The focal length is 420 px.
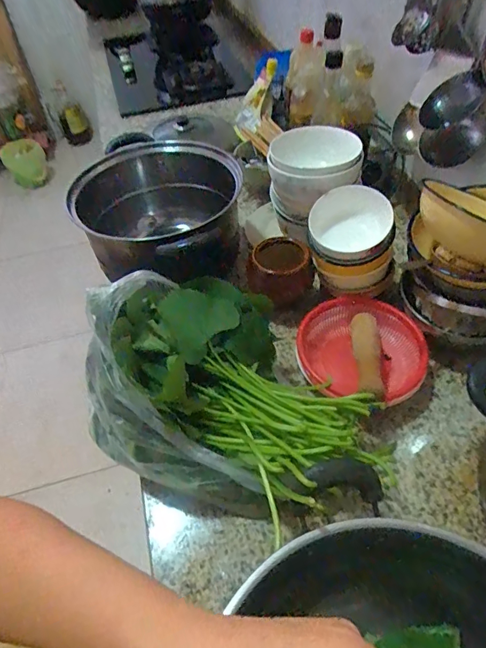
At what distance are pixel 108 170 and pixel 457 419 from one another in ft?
2.300

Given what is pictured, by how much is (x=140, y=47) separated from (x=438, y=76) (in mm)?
1090

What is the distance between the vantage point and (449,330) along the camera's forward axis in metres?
0.563

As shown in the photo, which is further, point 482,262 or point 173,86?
point 173,86

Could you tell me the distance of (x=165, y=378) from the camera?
1.647ft

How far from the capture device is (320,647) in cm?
16.8

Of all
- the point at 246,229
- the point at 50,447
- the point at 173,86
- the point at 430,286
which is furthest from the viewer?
the point at 50,447

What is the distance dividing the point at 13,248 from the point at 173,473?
195.6 centimetres

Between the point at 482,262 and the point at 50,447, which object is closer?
the point at 482,262

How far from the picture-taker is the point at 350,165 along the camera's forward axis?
2.032ft

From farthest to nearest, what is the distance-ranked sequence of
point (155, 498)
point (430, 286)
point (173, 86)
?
1. point (173, 86)
2. point (430, 286)
3. point (155, 498)

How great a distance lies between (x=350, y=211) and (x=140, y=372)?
383mm

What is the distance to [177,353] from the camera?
52.1cm

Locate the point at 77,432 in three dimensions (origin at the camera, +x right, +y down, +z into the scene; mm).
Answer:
(-647, 422, 1647)

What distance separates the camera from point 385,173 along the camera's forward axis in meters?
0.829

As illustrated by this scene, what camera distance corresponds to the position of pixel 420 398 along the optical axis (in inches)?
23.27

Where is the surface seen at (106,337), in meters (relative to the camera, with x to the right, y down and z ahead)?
(-0.158, 0.016, 0.490)

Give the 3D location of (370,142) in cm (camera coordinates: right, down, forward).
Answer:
(23.8, -33.8, 78.8)

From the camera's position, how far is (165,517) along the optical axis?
515 mm

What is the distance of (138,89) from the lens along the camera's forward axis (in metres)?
1.578

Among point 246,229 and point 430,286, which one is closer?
point 430,286

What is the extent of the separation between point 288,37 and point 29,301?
1.552 metres

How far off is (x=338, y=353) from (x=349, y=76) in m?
0.519
